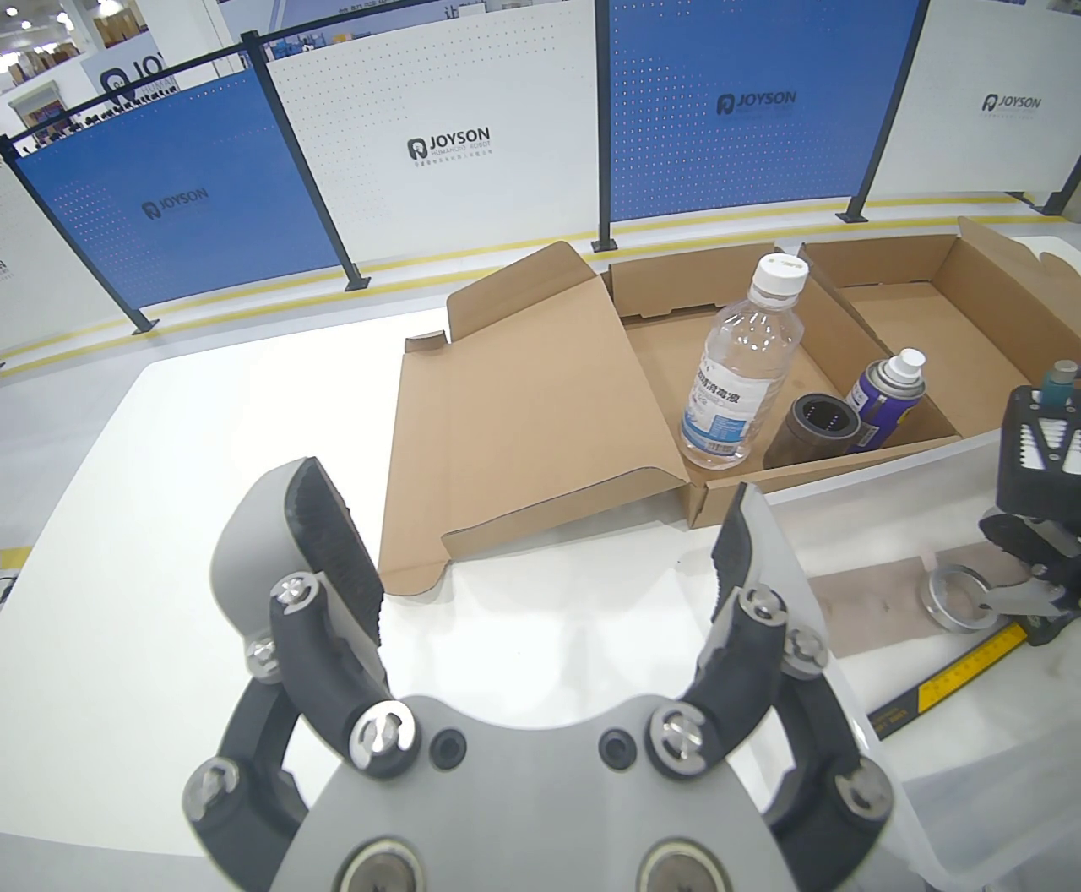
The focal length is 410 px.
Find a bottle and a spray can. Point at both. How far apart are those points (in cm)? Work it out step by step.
Bottle: pixel (752, 342), depth ≈ 27.4 cm
Spray can: pixel (891, 385), depth ≈ 28.8 cm
Offset in the image plane ≈ 11.8 cm
Depth offset = 28.8 − 27.4 = 1.4 cm
Distance = √(offset in the image plane² + depth offset²) = √(11.8² + 1.4²) = 11.9 cm
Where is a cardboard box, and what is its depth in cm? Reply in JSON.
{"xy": [545, 416], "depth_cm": 38.6}
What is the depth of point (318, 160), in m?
1.91
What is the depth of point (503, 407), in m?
0.42
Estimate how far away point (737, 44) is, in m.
1.63
